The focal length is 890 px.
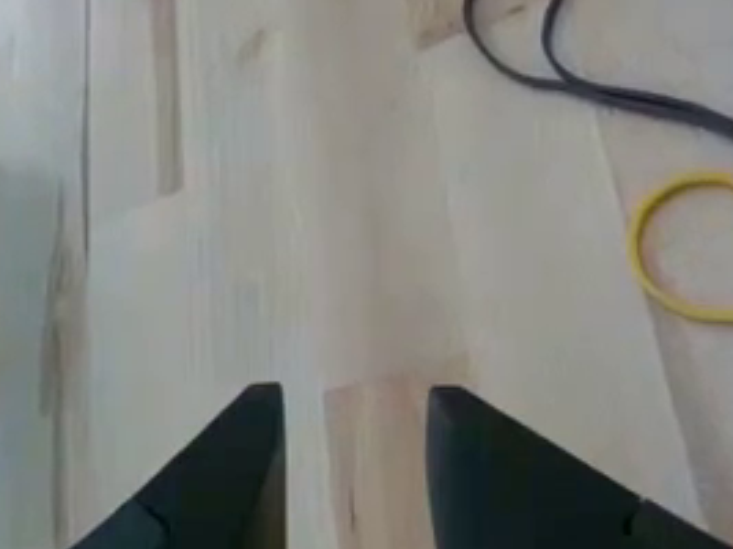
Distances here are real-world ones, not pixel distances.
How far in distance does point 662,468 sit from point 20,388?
0.21 m

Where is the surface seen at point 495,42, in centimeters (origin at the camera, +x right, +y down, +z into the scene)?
(3.5, -6.5, 25.2)

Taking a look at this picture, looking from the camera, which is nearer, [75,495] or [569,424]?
[569,424]

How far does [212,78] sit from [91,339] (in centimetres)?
9.8

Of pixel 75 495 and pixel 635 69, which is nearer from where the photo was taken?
pixel 635 69

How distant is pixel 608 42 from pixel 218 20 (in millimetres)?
139

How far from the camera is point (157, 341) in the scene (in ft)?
0.92

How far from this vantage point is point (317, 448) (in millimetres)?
240

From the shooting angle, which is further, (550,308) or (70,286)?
(70,286)

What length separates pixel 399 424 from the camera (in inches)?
9.08

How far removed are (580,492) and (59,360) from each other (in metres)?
0.25

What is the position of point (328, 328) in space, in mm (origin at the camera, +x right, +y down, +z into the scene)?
(-11, 15, 250)

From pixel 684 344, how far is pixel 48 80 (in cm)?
26.2

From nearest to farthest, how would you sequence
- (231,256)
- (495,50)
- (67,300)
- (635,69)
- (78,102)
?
(635,69) < (495,50) < (231,256) < (67,300) < (78,102)

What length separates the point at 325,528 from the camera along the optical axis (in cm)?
23.1

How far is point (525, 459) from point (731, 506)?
0.12m

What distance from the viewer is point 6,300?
320mm

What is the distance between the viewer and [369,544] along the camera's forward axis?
0.23 metres

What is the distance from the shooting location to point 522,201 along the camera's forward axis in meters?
0.23

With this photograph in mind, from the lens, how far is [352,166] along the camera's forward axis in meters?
0.26

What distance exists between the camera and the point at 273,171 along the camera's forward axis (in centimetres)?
27.7

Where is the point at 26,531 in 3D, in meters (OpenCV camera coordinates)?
(-0.112, 0.084, 0.281)

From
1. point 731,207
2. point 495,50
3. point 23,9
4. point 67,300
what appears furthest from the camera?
point 23,9
